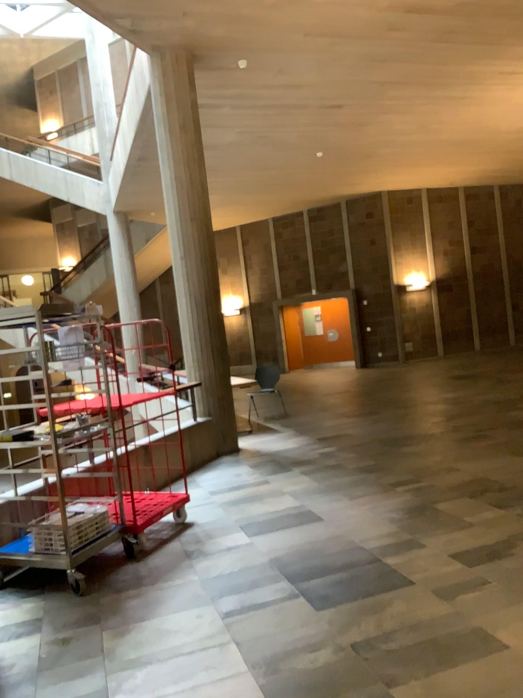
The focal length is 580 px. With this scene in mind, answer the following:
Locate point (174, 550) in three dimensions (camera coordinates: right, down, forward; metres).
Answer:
(-0.61, 1.40, 4.03)

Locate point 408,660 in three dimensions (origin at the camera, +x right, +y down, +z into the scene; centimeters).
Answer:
(62, 133, 248)

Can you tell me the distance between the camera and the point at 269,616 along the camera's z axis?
296 cm

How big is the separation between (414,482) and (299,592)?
197 centimetres

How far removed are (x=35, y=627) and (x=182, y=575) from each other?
86 centimetres

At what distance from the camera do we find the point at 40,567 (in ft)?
12.0

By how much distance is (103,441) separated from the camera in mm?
4301

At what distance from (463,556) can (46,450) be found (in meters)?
2.89

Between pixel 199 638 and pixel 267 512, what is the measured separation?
5.91 ft

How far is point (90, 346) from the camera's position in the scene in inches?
163

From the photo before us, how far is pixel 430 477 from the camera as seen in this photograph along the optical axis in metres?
4.93

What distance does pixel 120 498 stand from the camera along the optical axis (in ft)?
14.3

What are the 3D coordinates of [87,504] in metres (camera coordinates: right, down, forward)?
(-1.25, 1.12, 4.16)

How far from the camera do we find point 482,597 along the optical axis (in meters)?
2.92

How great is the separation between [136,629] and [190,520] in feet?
5.33

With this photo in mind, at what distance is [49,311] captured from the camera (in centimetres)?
416

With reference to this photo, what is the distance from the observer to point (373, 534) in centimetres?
390
